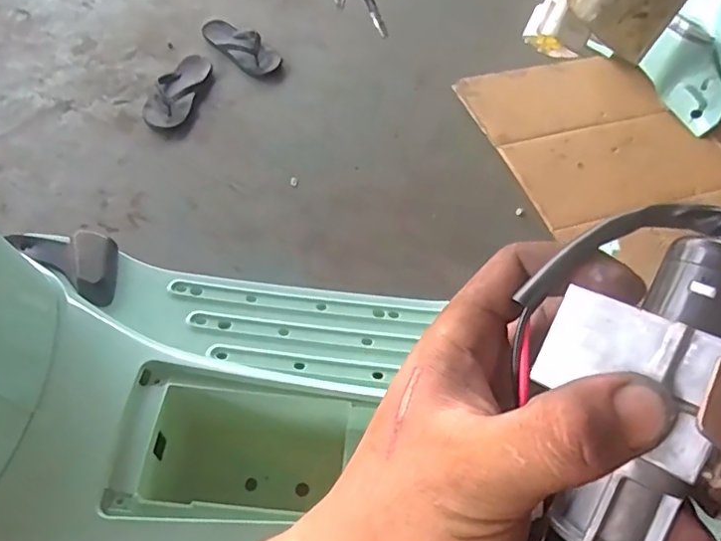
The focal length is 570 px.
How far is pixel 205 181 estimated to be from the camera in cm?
117.1

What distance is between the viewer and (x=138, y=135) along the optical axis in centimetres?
123.6

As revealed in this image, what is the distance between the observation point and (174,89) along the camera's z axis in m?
1.311

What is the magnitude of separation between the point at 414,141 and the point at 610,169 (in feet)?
1.350

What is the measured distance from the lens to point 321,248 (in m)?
1.101

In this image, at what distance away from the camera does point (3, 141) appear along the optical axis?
125.1cm

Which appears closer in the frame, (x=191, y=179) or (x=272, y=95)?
(x=191, y=179)

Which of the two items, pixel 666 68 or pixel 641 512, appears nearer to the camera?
pixel 641 512

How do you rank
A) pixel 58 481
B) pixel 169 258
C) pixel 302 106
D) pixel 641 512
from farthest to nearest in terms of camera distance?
pixel 302 106, pixel 169 258, pixel 58 481, pixel 641 512

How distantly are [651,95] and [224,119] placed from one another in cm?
95.9

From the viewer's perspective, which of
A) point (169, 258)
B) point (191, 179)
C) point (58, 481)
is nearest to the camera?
point (58, 481)

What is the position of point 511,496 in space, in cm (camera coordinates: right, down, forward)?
(3.8, 5.7, 14.3)

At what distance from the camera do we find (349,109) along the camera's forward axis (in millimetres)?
1310

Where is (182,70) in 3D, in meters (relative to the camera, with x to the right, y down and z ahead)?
(-0.422, -0.474, 1.362)

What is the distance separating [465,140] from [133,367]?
952 mm

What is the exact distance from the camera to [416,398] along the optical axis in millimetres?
172

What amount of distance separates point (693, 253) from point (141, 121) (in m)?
1.288

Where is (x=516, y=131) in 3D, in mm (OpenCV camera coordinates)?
(346, -308, 1281)

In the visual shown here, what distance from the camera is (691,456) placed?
143mm

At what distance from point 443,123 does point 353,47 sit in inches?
13.94

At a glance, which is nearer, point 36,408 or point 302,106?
point 36,408

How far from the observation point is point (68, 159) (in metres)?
1.197

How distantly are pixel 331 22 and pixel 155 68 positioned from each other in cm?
48.1
